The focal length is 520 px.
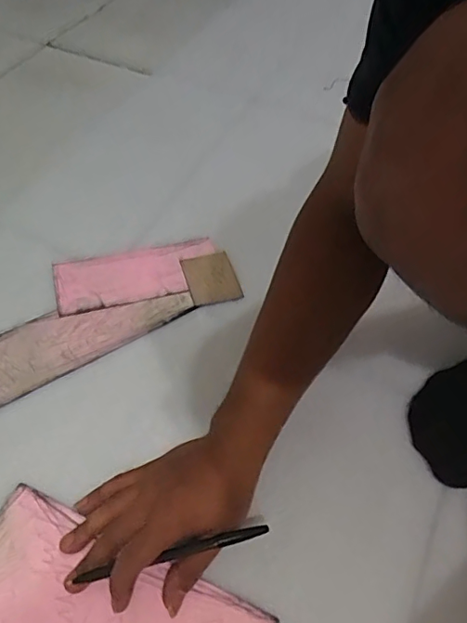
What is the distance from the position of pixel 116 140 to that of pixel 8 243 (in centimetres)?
28.3

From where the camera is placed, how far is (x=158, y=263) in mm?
603

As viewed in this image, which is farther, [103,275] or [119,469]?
[103,275]

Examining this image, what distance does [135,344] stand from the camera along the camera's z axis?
0.535 metres

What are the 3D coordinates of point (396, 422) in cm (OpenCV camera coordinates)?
(15.6, 10.7, 49.9)

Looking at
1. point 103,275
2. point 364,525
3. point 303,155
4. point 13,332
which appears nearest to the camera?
point 364,525

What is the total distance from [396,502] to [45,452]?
31.1 centimetres

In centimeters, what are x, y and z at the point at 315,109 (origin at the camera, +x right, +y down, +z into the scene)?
(12.2, -30.2, 79.4)

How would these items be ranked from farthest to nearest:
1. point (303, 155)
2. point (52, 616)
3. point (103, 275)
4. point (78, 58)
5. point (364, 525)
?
1. point (78, 58)
2. point (303, 155)
3. point (103, 275)
4. point (364, 525)
5. point (52, 616)

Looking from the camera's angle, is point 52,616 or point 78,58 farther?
point 78,58

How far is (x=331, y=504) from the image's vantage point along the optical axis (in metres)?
0.446

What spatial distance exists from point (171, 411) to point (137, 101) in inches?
21.97

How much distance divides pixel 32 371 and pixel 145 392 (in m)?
0.115

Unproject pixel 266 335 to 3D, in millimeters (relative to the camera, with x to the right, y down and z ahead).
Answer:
(28, 21, 438)

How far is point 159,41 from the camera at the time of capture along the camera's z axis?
946mm

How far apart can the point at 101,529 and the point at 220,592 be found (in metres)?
0.105

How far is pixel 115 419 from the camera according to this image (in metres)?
0.480

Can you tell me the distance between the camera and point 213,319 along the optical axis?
565 mm

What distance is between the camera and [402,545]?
0.429 m

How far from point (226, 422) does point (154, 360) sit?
0.417 ft

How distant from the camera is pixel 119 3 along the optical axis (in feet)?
3.605

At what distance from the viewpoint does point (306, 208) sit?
43.9 centimetres
